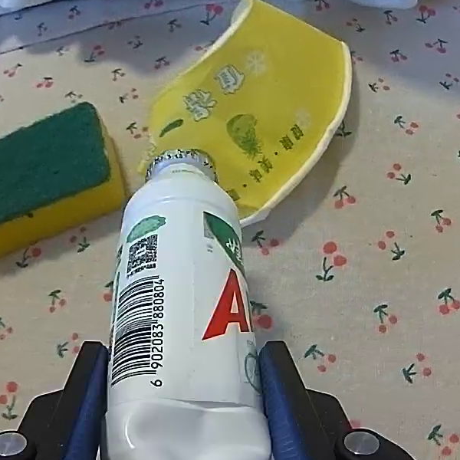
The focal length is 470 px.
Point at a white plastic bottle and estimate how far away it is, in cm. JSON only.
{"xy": [184, 438], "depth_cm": 9.1}
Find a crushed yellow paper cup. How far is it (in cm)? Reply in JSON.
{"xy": [265, 98], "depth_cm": 19.4}
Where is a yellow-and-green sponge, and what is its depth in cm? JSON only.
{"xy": [48, 178], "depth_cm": 22.3}
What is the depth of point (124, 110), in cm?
27.6
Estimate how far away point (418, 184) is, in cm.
20.7
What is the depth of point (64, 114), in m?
0.242
